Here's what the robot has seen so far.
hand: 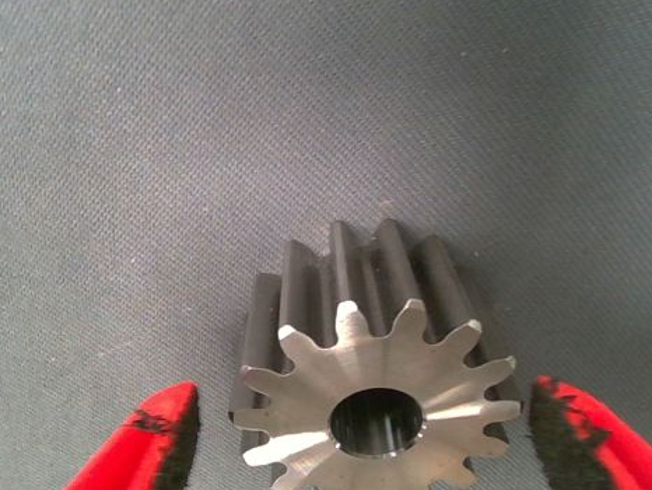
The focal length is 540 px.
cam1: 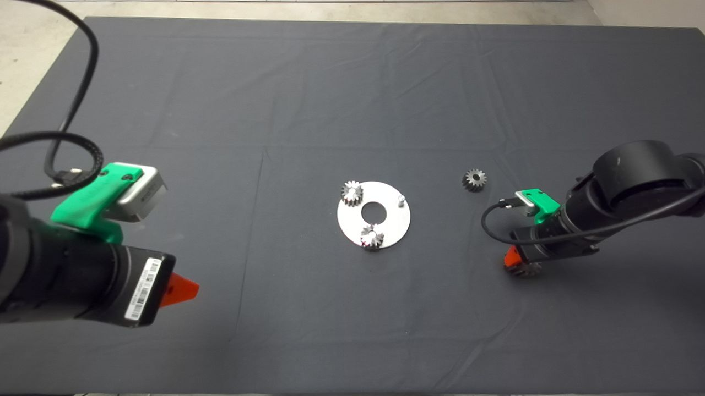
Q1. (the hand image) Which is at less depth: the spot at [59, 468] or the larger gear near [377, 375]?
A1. The nearer one is the larger gear near [377, 375].

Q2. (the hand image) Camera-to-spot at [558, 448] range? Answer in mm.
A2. Somewhere near 79 mm.

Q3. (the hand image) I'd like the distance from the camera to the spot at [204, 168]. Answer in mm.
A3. Approximately 96 mm.

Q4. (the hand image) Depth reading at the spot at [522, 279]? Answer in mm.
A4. 111 mm.

